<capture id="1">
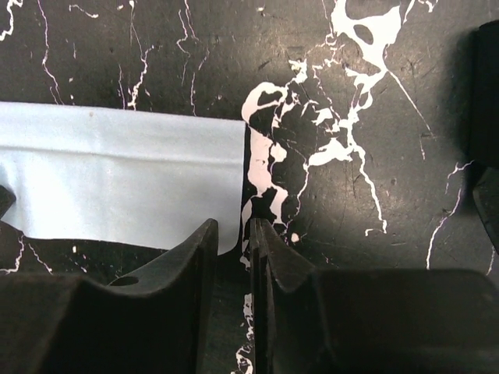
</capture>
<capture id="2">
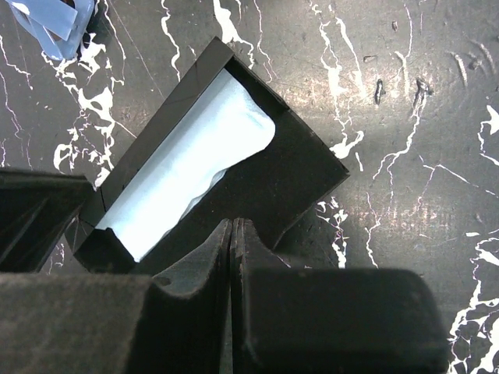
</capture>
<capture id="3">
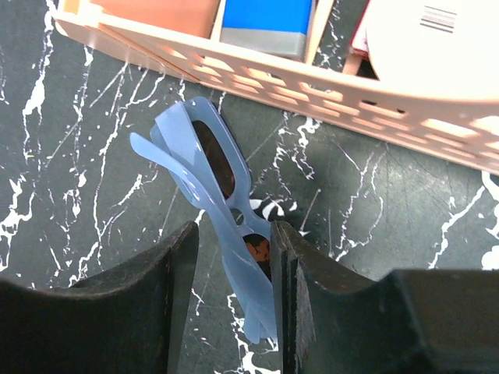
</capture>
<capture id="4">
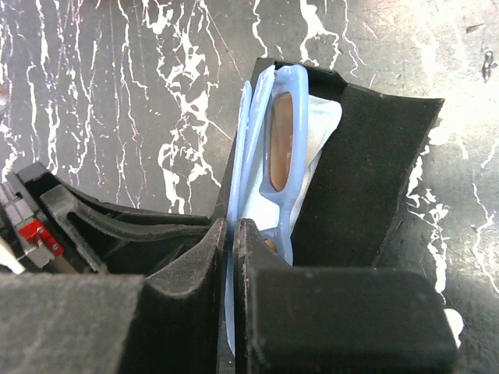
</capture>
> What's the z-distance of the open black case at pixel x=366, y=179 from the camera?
Maybe 17.6 cm.
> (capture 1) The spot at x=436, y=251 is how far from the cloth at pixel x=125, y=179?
It comes to 15.6 cm.
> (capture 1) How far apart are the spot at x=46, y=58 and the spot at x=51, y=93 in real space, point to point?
About 1.6 cm, straight-line.
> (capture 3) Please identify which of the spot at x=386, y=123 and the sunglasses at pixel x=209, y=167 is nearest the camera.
the spot at x=386, y=123
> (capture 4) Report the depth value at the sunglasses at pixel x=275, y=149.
The sunglasses at pixel x=275, y=149 sits about 15.3 cm away.
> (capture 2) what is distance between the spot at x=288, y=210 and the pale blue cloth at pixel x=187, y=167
I get 6.7 cm.
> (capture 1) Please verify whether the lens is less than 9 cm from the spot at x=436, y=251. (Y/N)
N.
